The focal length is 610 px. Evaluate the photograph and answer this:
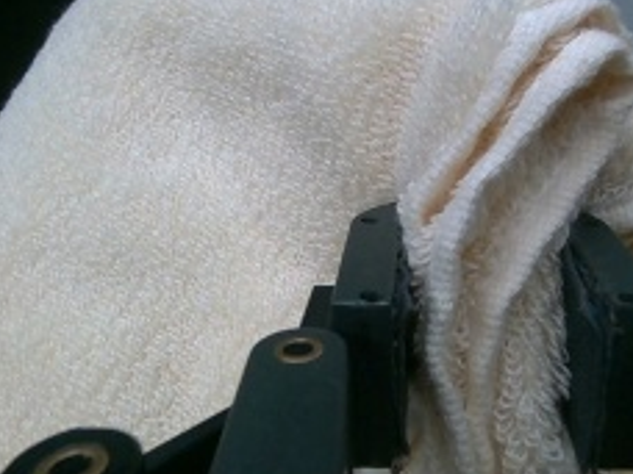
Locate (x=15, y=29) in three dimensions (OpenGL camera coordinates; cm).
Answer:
(-42.3, 29.9, -93.4)

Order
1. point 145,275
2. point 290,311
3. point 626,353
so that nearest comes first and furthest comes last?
point 626,353 < point 290,311 < point 145,275

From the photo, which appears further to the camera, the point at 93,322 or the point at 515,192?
the point at 93,322

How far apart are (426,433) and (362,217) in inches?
1.33

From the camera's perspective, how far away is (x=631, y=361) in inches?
2.69

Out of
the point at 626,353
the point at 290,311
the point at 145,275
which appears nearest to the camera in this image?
the point at 626,353

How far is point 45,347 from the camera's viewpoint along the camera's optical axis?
0.142 metres

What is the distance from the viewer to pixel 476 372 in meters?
0.082

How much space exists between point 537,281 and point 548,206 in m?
0.011

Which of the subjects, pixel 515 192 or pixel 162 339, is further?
pixel 162 339

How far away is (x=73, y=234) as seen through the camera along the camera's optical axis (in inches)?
5.77

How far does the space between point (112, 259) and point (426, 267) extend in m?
0.081

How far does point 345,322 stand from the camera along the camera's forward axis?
0.075m

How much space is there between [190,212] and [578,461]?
0.092m

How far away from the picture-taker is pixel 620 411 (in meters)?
0.071

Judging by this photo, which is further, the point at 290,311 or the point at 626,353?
the point at 290,311

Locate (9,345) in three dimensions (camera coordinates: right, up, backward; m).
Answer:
(-0.066, -0.024, -0.146)

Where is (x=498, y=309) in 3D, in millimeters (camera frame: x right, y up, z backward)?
(26, -10, -82)

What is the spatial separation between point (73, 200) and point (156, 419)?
0.184 ft

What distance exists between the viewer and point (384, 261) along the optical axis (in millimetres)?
83

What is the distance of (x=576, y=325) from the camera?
0.078 meters

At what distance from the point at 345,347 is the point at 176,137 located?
8.4 centimetres

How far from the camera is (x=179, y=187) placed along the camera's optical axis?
0.451 feet
